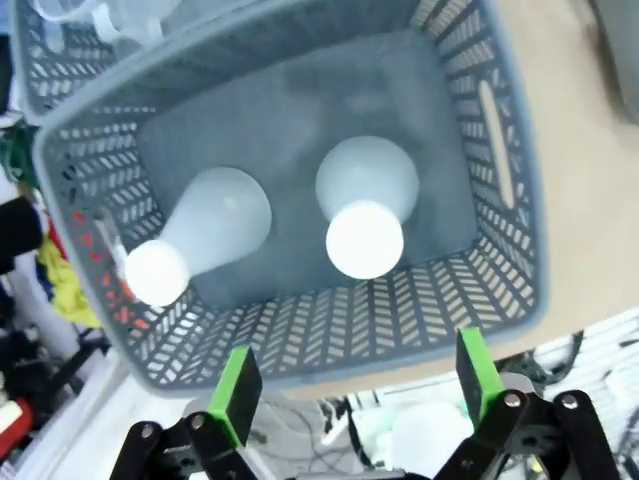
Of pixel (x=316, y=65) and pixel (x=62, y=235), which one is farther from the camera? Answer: Pixel (x=316, y=65)
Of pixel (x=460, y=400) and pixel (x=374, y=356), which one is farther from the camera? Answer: Pixel (x=460, y=400)
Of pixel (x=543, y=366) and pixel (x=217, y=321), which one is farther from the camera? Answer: Pixel (x=543, y=366)
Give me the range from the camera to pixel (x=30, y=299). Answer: 162 cm
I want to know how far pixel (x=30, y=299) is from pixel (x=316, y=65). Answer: 222 cm
